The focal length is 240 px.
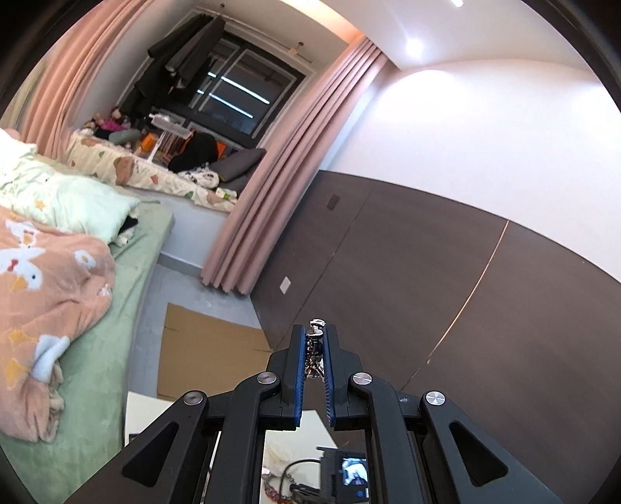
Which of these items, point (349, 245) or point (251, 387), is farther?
point (349, 245)

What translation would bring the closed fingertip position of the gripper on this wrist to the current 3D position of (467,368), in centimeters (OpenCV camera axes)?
(47.5, 27.0, 44.3)

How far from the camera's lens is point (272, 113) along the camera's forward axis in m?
2.228

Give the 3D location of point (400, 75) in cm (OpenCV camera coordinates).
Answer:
(73.6, -163.1, 140.7)

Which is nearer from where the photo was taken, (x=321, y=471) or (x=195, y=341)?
(x=321, y=471)

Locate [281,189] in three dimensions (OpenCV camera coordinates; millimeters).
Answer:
(-213, -552, 1571)

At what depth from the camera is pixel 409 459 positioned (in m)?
0.043

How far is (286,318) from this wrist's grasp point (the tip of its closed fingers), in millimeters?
1331

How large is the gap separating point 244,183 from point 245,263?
0.622 metres

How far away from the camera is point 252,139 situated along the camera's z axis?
2.286 meters

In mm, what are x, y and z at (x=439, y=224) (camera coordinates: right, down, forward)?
(496, -176, 829)

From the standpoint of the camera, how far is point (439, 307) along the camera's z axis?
2.399 feet

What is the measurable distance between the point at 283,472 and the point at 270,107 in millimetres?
2939

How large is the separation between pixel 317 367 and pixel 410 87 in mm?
1941

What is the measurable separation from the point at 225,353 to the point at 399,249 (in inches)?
40.07

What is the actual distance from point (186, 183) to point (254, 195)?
511mm

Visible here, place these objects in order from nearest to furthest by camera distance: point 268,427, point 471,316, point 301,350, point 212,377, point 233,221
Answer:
point 268,427
point 301,350
point 471,316
point 212,377
point 233,221

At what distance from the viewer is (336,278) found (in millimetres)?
1197

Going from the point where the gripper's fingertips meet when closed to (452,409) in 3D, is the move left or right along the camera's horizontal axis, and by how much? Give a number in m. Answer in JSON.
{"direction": "right", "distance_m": 0.045}

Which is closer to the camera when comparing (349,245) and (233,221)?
(349,245)

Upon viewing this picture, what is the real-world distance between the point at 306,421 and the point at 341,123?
5.883 feet

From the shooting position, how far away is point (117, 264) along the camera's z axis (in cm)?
58.0

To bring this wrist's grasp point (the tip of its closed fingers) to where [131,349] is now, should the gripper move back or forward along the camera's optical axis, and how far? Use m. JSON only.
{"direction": "forward", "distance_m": 0.292}

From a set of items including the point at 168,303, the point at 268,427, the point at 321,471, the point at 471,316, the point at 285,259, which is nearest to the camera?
the point at 268,427

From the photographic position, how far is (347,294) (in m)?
1.102

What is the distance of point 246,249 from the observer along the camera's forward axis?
1633mm

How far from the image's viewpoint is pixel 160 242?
940mm
